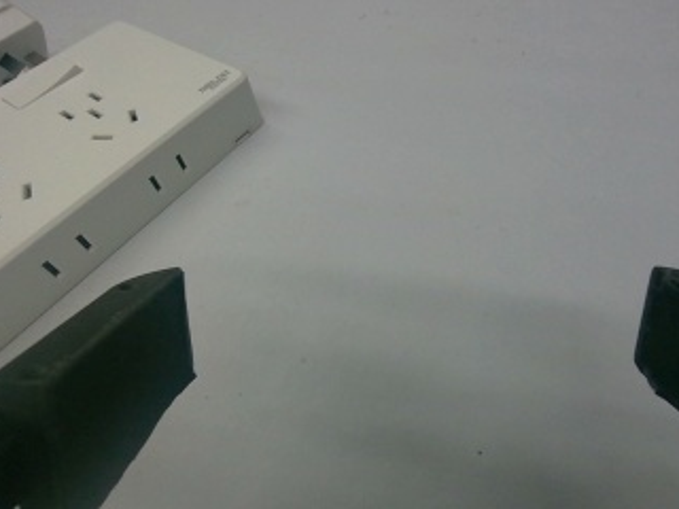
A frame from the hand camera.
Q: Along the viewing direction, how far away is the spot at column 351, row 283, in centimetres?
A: The z-distance from the camera to the spot at column 351, row 283 is 15.3 centimeters.
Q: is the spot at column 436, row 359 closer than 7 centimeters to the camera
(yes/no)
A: No.
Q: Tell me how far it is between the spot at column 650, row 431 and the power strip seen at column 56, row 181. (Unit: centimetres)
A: The actual distance between the spot at column 650, row 431 and the power strip seen at column 56, row 181 is close to 19.6 centimeters.
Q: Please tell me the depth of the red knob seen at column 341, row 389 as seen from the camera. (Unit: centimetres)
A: I'd need a view that shows the red knob, and this one doesn't.
